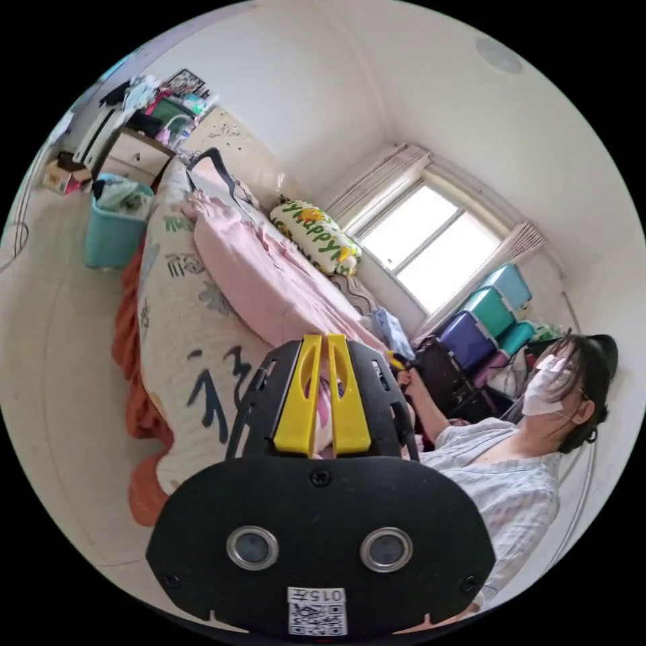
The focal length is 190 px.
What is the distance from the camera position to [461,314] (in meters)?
1.379

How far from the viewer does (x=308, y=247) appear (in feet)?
5.801

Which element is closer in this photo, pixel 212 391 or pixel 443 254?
pixel 212 391

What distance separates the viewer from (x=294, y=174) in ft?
6.298

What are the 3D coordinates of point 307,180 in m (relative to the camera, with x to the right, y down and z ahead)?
(-0.251, -2.006, 2.095)

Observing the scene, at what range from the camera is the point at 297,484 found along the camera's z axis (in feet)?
0.142

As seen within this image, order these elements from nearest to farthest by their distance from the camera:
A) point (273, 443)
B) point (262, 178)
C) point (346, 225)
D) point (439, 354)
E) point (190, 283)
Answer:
1. point (273, 443)
2. point (190, 283)
3. point (439, 354)
4. point (262, 178)
5. point (346, 225)

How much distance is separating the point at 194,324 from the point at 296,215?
1.949 m

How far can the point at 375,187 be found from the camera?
6.823 ft

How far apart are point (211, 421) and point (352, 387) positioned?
0.154 meters

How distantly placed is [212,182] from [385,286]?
2004mm

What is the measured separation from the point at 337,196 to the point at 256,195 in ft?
3.738

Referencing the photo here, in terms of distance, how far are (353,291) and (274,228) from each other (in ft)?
3.210

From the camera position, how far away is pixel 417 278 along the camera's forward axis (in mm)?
2158

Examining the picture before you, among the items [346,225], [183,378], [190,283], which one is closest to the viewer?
[183,378]

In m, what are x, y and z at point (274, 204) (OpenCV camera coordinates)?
(-0.628, -1.521, 1.970)

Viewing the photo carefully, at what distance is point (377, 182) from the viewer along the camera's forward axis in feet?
6.807

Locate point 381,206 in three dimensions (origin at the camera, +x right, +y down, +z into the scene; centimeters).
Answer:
(78.3, -171.0, 225.3)

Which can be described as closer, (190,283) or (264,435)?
(264,435)

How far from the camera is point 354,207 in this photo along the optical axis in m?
2.165

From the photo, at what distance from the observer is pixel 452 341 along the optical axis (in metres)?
1.313

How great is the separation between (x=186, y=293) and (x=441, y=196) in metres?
3.272
